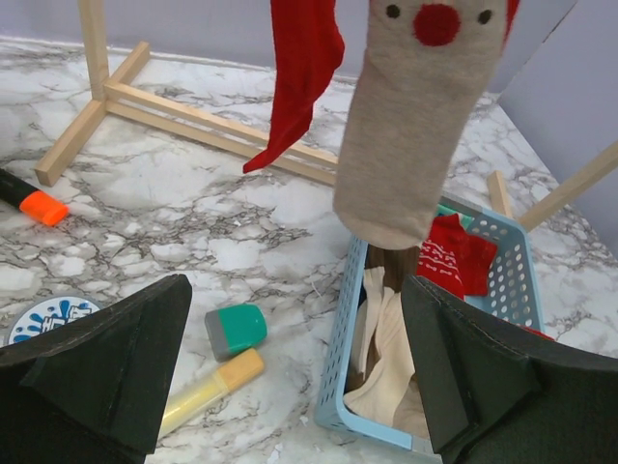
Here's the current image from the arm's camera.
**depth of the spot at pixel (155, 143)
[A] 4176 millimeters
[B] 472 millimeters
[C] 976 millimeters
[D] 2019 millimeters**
B

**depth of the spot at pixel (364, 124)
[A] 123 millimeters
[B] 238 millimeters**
B

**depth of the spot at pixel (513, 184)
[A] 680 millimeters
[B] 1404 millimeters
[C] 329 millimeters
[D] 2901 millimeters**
A

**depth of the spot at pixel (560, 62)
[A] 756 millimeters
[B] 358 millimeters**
A

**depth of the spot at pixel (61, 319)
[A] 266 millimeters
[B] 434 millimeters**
A

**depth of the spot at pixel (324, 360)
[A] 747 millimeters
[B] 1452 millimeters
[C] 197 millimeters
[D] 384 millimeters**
D

